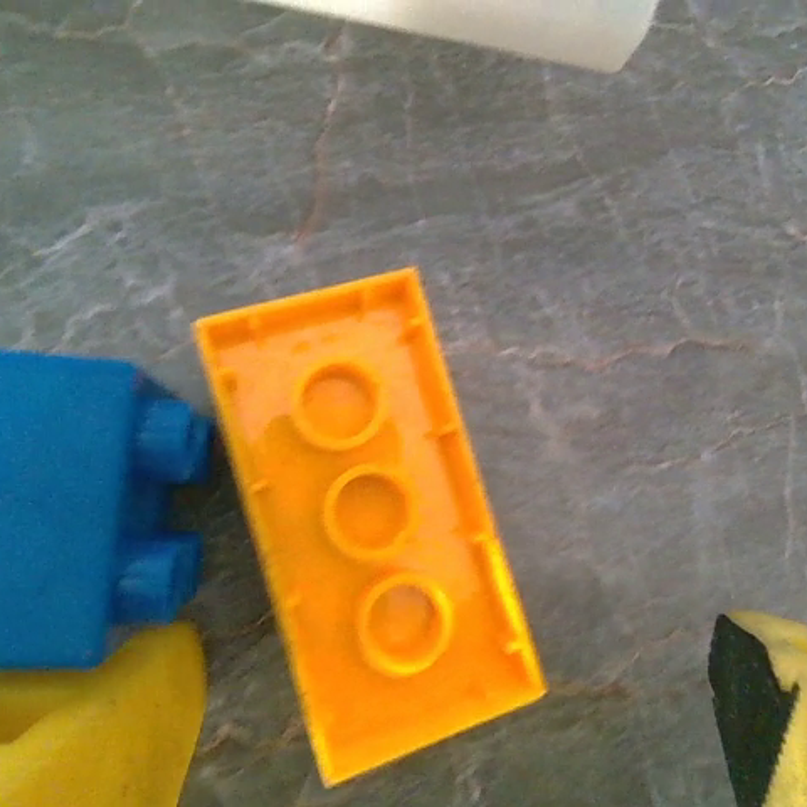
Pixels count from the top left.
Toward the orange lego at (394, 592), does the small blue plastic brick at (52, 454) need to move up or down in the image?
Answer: Down
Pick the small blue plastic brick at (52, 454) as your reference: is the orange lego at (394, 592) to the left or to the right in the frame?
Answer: Right
